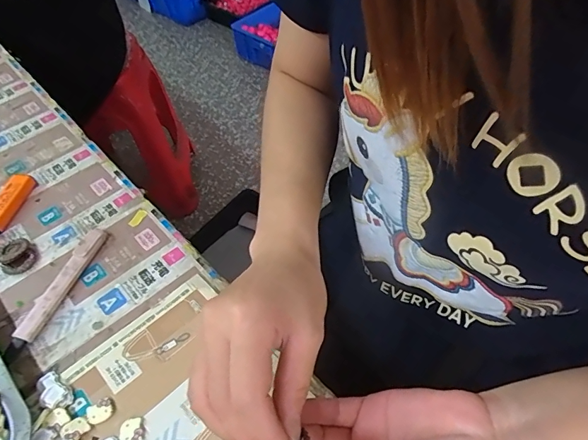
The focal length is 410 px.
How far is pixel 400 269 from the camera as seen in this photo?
0.272 metres

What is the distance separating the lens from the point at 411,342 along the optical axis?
323 mm

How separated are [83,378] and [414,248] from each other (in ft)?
0.854

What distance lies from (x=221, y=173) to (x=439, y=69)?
139.0 centimetres

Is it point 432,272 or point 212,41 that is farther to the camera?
point 212,41

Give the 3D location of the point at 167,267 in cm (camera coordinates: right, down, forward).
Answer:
(-11.2, 4.3, 36.9)

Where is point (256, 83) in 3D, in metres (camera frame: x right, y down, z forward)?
(-0.165, -0.607, 1.867)

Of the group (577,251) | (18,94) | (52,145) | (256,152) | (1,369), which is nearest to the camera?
(577,251)

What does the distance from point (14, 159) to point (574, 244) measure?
1.749ft

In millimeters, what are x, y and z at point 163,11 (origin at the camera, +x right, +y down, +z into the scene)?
(-689, -1106, 2257)

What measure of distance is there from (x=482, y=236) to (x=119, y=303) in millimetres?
291

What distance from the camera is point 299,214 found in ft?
0.893

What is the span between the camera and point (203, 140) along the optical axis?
5.338 feet

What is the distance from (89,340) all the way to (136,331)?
38 mm

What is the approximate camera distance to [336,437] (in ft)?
0.751

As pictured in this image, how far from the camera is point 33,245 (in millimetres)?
386

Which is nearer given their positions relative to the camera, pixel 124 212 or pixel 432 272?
pixel 432 272

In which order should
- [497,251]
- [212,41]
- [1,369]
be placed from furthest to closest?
[212,41], [1,369], [497,251]

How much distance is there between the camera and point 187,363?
1.015ft

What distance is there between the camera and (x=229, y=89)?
1849 mm

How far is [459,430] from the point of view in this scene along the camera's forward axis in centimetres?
19.5

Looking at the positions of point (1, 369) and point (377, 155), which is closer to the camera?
point (377, 155)

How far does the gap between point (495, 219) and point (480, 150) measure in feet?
0.106
